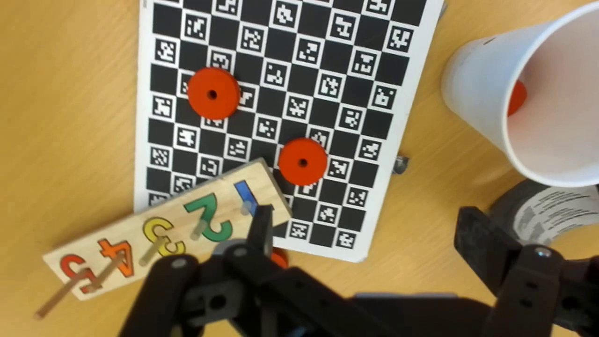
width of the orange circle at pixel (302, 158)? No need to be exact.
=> About 4 cm.
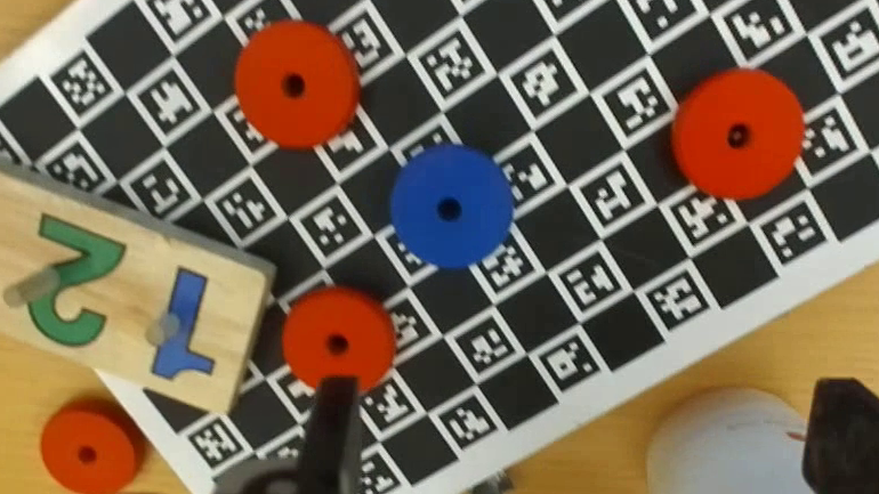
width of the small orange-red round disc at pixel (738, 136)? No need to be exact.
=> About 4 cm.
